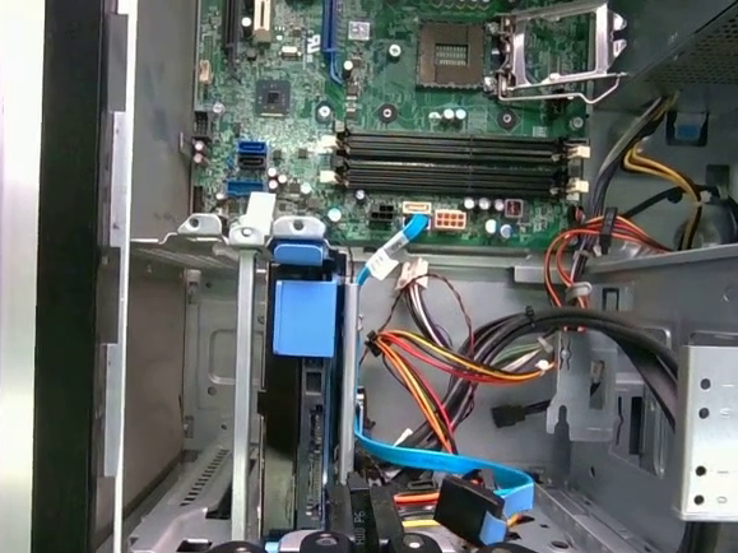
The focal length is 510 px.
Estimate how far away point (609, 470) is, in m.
0.278
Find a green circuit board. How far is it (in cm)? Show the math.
Position in the image: (274, 92)
Edge pixels: (197, 118), (583, 125)
Size in the image = √((583 − 197)² + (125 − 118)²) = 386 px
True size ≈ 23.9 cm
Distance = focal length × true size / size in the image = 510 × 23.9 / 386 = 31.6 cm
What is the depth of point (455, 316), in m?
0.326
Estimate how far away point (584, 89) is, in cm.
30.0
